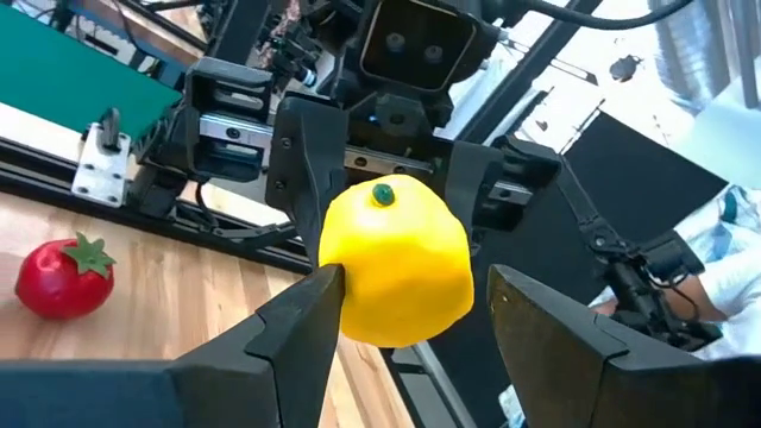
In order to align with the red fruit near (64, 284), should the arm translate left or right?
It's left for the red fruit near (64, 284).

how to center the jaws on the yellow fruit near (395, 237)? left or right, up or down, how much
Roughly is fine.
The move is 7 mm to the left and 14 mm up.

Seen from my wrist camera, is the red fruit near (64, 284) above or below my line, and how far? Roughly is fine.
You need 105 mm down.

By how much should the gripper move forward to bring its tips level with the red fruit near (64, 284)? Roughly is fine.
Roughly 180 mm ahead of the tips.

